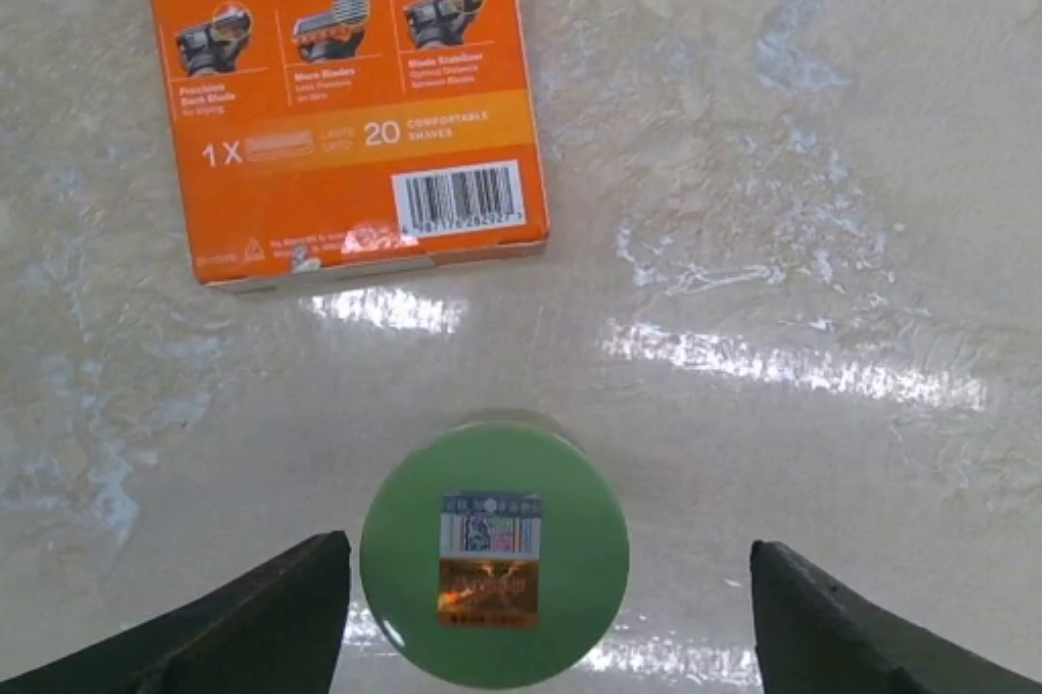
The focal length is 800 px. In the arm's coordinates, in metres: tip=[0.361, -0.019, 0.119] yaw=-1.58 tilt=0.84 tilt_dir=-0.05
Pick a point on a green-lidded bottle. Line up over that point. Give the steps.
Green-lidded bottle: pixel (493, 562)
Where the gripper would land: (547, 554)
Gap right in the picture ~ -0.009 m
Gap up in the picture ~ -0.001 m
Picture right, in the arm's axes = (cos(yaw), sin(yaw)) = (cos(-1.58), sin(-1.58)) = (-0.009, -1.000)
Picture up, in the arm's axes = (-sin(yaw), cos(yaw)) = (1.000, -0.009)
Move = gap right * picture right + gap up * picture up = -0.009 * (-0.009, -1.000) + (-0.001) * (1.000, -0.009) = (-0.001, 0.009) m
Target = tip + move = (0.361, -0.019) + (-0.001, 0.009) = (0.360, -0.010) m
Length of the move = sqrt((-0.001)**2 + 0.009**2) = 0.009 m
Lined up before the move (within 0.02 m)? 0.009 < 0.02, so yes
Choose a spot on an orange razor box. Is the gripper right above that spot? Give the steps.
Orange razor box: pixel (344, 92)
Where the gripper would land: (547, 554)
Gap right in the picture ~ -0.056 m
Gap up in the picture ~ 0.114 m
Picture right, in the arm's axes = (cos(yaw), sin(yaw)) = (cos(-1.58), sin(-1.58)) = (-0.009, -1.000)
Picture up, in the arm's axes = (-sin(yaw), cos(yaw)) = (1.000, -0.009)
Move = gap right * picture right + gap up * picture up = -0.056 * (-0.009, -1.000) + 0.114 * (1.000, -0.009) = (0.115, 0.055) m
Target = tip + move = (0.361, -0.019) + (0.115, 0.055) = (0.476, 0.036) m
Length of the move = sqrt(0.115**2 + 0.055**2) = 0.127 m
Lined up (within 0.02 m)? 0.127 >= 0.02, so no
